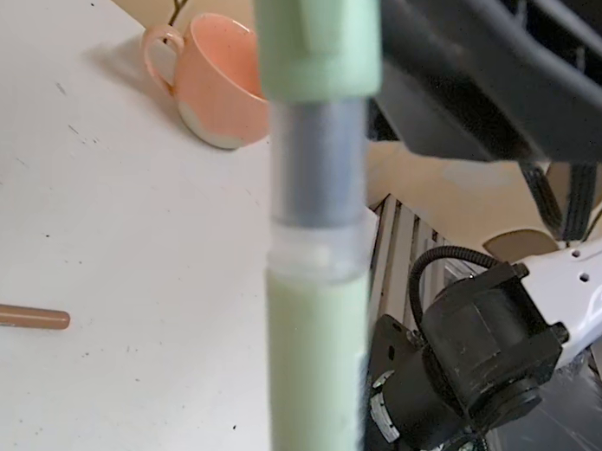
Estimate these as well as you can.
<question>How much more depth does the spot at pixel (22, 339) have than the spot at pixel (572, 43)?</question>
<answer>250 millimeters.</answer>
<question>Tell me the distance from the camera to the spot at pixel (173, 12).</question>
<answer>679 millimeters.</answer>
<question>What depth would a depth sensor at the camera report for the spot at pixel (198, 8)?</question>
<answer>670 millimeters.</answer>
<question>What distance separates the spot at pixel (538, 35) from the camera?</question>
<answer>79 millimeters.</answer>
